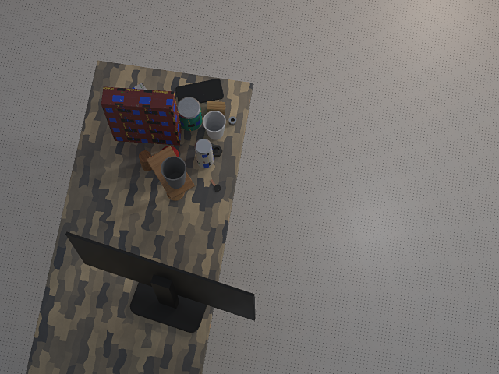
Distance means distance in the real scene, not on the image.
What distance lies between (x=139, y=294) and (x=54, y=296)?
259mm

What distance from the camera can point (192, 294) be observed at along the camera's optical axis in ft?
9.940

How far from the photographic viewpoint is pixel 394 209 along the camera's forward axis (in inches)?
154.64

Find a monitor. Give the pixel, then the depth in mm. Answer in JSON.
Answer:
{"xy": [169, 284], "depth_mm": 2931}

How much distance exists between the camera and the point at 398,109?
4.052 m

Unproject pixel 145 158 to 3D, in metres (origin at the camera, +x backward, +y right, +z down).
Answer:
(-3.253, -0.319, -0.087)

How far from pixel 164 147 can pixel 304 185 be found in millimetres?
810

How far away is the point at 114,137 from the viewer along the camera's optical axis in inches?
131.28

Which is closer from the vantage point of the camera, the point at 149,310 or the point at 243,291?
the point at 243,291

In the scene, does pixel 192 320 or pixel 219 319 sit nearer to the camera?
pixel 192 320

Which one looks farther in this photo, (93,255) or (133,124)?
(133,124)

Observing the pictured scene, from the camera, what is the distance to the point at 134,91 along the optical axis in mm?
3091

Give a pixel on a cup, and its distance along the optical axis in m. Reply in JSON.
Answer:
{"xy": [214, 124], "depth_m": 3.365}

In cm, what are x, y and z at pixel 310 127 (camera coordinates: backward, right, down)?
(-403.4, 23.3, -22.7)

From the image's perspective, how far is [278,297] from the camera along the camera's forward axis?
382.9 cm

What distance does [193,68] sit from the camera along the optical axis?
4.115 meters

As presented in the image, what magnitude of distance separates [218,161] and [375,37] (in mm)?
1123

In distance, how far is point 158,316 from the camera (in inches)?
125.07

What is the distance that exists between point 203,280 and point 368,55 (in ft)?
5.362
